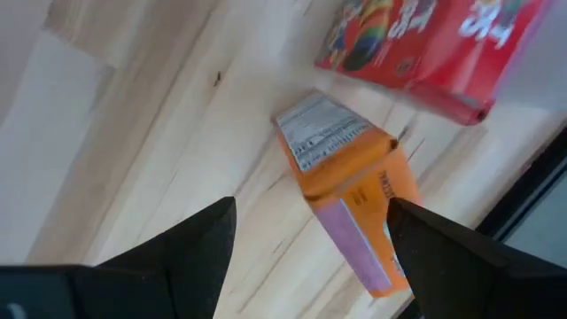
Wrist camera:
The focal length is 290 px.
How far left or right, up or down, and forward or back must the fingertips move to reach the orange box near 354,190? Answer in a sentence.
Move 1.4cm right, 0.8cm up and 0.1cm back.

